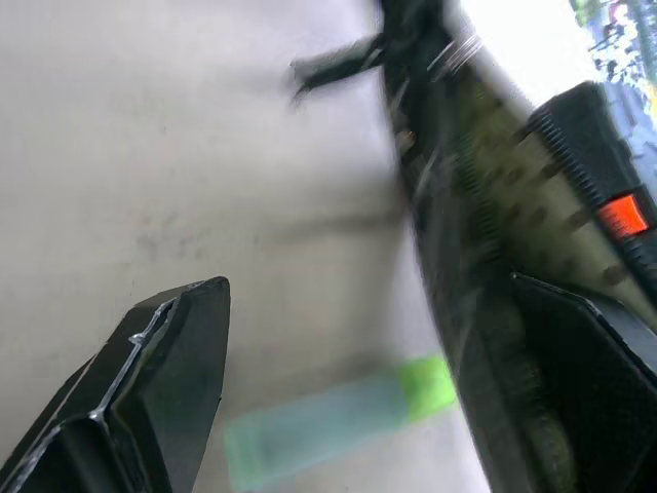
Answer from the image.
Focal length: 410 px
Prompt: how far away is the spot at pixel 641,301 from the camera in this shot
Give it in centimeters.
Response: 7.1 centimeters

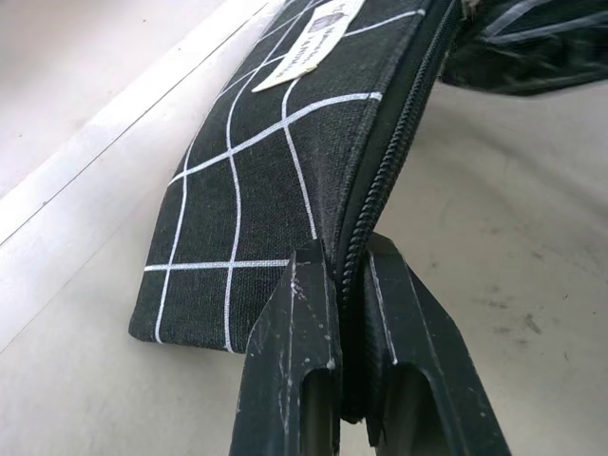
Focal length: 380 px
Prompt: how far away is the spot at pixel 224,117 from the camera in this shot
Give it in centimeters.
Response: 16.6 centimeters

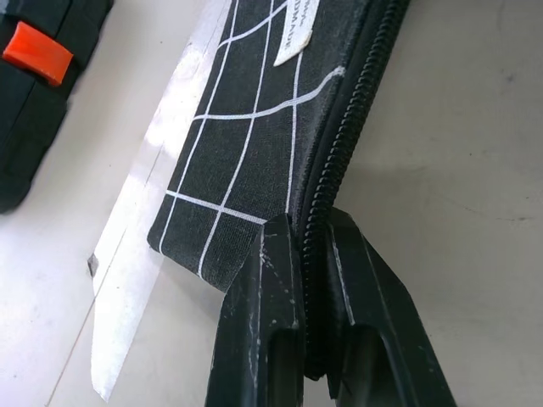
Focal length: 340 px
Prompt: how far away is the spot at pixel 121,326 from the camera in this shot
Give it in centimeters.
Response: 16.2 centimeters

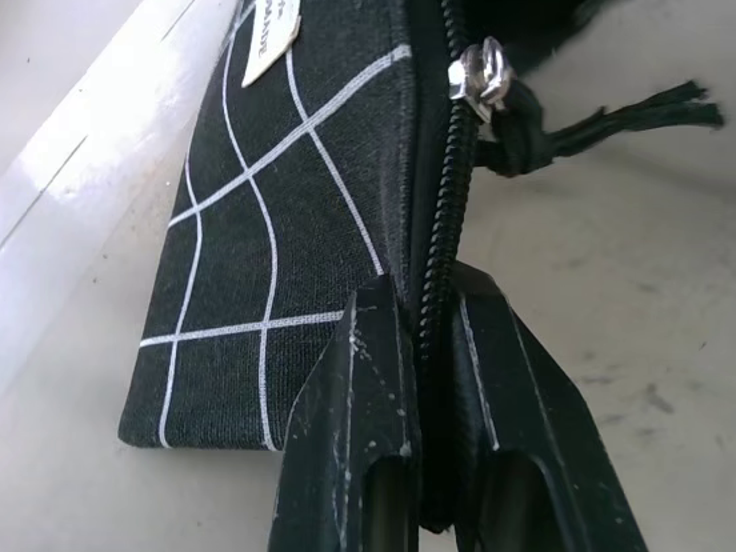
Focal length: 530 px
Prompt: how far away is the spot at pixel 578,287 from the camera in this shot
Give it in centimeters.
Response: 14.7 centimeters

